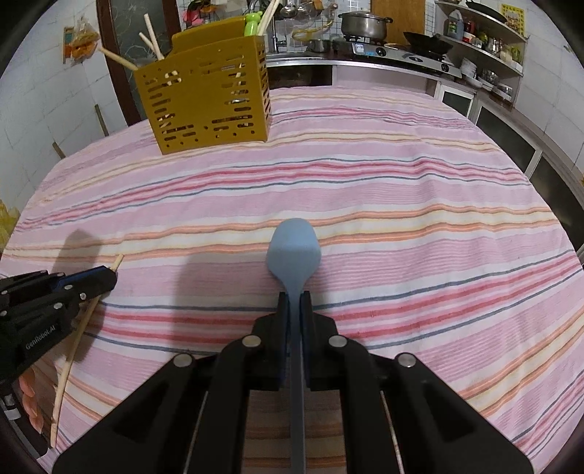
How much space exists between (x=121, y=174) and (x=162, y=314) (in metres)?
0.235

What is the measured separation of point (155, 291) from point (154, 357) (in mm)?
47

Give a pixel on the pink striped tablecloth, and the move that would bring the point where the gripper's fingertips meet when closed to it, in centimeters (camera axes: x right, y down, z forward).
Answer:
(401, 204), offset (8.6, -6.5, 3.5)

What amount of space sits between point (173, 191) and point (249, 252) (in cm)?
11.4

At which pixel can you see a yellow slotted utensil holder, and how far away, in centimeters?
[208, 105], 21.0 centimeters

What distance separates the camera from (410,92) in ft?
1.171

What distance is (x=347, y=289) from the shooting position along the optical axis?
128 mm

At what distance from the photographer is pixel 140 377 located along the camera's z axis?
0.095 metres

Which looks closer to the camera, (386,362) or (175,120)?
(386,362)

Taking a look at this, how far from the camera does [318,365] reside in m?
0.071

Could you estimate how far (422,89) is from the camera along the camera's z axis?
2.854ft

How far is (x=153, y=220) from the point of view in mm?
174

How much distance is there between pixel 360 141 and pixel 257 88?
0.128 metres

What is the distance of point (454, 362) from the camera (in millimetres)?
90

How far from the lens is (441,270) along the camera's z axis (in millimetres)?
125

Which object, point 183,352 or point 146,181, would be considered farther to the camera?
point 146,181

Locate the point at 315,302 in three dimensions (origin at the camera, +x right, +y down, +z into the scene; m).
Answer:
(0.013, 0.036, 0.125)

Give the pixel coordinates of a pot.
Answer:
(363, 23)

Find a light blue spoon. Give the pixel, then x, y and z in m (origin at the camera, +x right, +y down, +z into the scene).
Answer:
(294,249), at (0.000, 0.007, 0.139)

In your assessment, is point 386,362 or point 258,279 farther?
point 258,279

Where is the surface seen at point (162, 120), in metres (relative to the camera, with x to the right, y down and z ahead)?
(-0.164, -0.148, 0.218)
